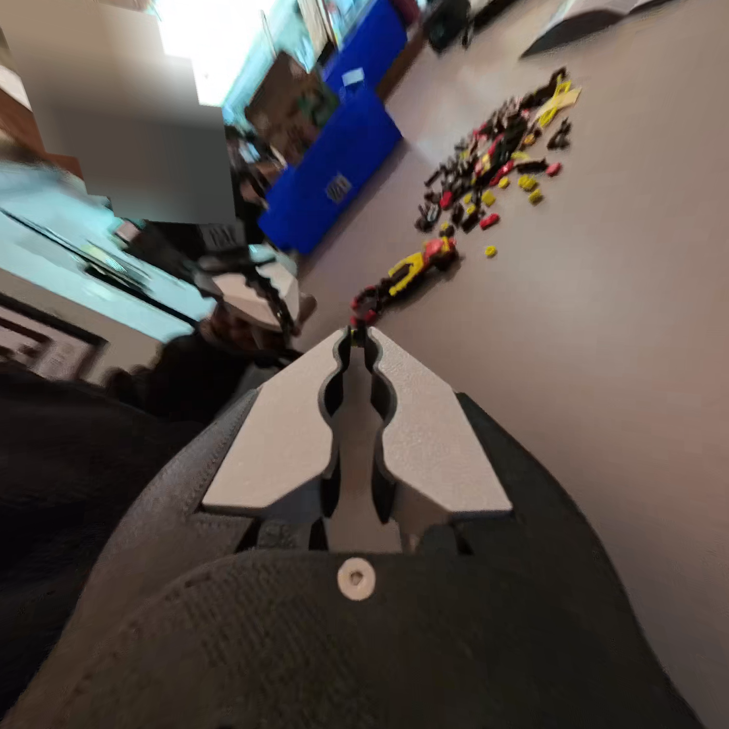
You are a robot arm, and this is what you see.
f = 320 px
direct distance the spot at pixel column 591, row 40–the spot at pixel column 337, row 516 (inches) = 17.4
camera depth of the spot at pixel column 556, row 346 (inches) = 6.8
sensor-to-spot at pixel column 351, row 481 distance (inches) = 9.4
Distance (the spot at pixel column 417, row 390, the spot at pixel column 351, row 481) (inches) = 6.6
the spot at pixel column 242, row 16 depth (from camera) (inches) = 178.2
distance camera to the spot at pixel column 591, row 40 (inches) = 10.6
